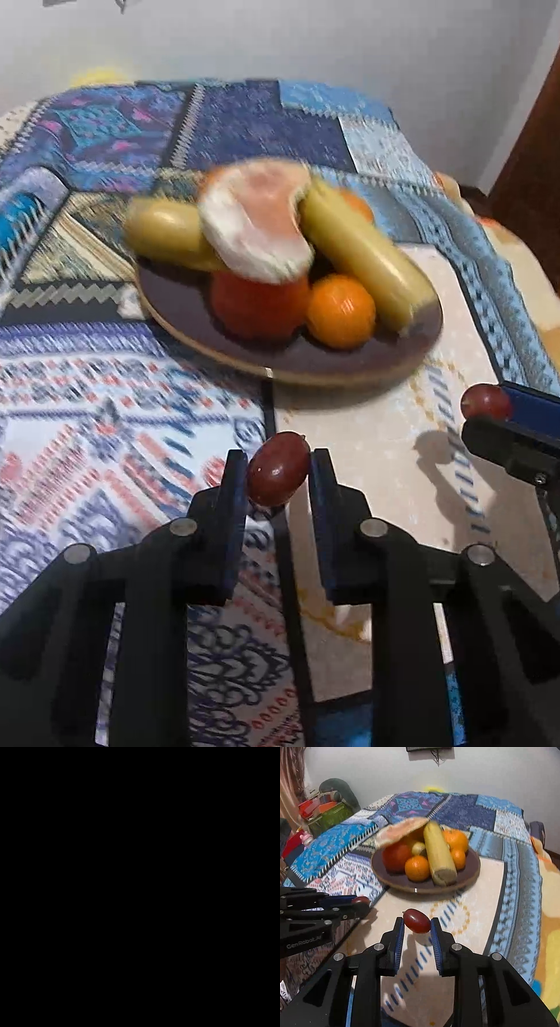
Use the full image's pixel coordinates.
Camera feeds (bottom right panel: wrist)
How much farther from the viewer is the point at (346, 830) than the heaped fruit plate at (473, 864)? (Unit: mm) 132 millimeters.
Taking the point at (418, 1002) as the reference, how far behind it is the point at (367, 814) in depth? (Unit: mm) 332 millimeters.
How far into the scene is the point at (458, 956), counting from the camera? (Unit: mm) 69 millimeters.
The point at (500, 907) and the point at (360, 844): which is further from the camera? The point at (360, 844).
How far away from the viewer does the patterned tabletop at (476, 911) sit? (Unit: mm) 169 millimeters.
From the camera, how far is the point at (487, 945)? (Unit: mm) 138 millimeters.
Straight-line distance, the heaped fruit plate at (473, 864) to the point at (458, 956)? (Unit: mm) 179 millimeters.
